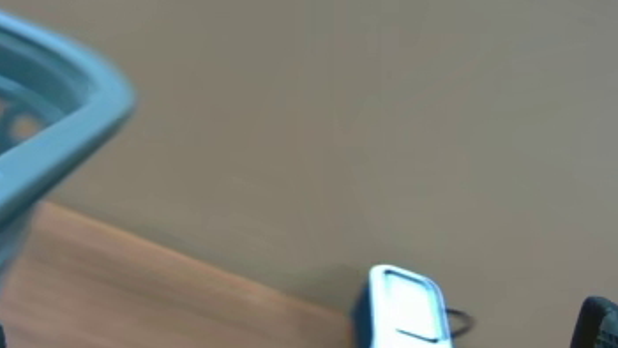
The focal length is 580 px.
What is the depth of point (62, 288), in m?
0.54
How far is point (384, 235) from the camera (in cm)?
69.7
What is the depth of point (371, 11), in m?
0.61
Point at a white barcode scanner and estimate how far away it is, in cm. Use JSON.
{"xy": [401, 329], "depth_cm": 60.3}
